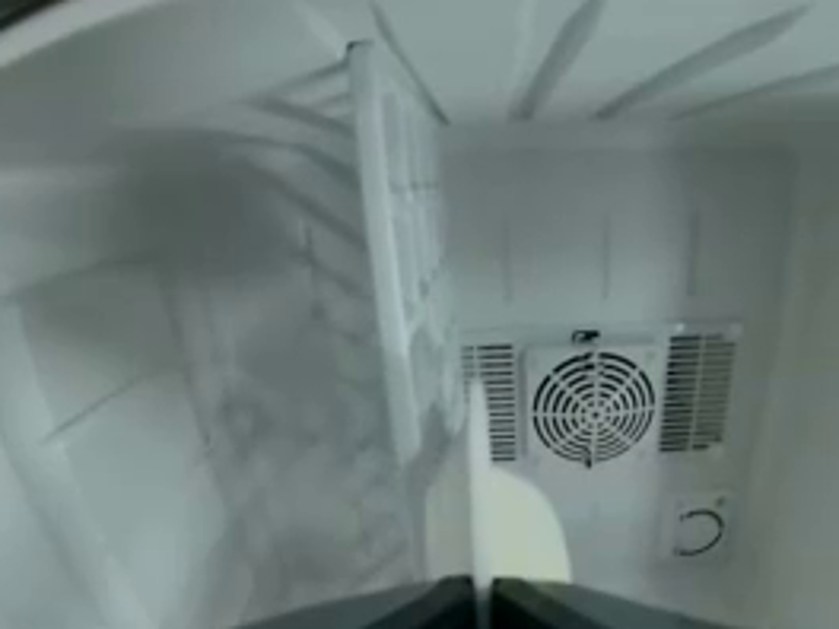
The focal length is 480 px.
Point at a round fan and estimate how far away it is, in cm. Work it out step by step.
Pixel: (592, 405)
Edges: (556, 453), (631, 359)
Span in the image = √((631 - 556)² + (453 - 359)²) = 120 px
Physical span ≈ 8.0 cm
Distance from the camera = focal length × physical span / span in the image = 480 × 8.0 / 120 = 32.0 cm
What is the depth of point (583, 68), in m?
0.127
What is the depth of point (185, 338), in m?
0.259
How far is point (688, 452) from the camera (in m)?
0.321
